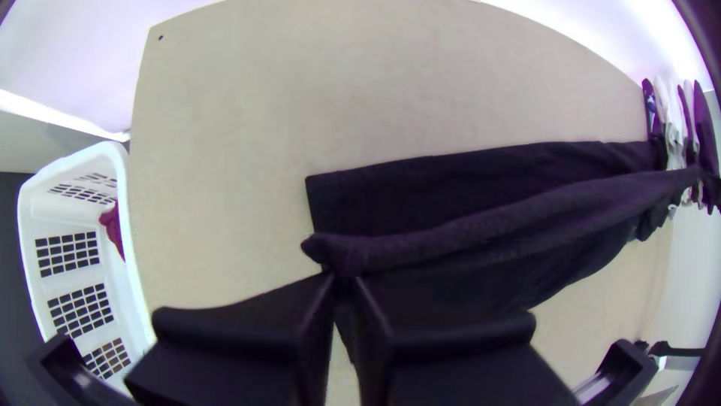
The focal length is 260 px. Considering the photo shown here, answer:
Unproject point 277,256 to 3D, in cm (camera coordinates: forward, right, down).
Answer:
(20.0, -5.2, 3.8)

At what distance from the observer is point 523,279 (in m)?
0.19

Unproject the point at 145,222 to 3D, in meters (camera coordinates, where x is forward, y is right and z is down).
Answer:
(0.194, -0.187, 0.014)

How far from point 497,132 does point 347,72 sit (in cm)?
14.8

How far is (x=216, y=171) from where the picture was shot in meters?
0.20

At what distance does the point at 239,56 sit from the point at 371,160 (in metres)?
0.15

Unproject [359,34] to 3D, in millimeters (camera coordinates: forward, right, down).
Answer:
(196, 15, -156)

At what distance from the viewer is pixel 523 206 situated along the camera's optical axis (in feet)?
0.63

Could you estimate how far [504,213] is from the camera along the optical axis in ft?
0.63

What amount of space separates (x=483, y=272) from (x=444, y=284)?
0.04 metres

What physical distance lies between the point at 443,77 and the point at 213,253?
0.25m

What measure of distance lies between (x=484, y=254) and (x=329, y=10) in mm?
260

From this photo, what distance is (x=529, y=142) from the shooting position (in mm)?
206

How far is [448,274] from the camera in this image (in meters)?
0.19

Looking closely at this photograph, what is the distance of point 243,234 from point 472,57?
26.9 cm

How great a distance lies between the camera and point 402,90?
199mm

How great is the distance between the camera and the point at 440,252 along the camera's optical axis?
19.0cm

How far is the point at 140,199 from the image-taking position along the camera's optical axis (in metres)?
0.19
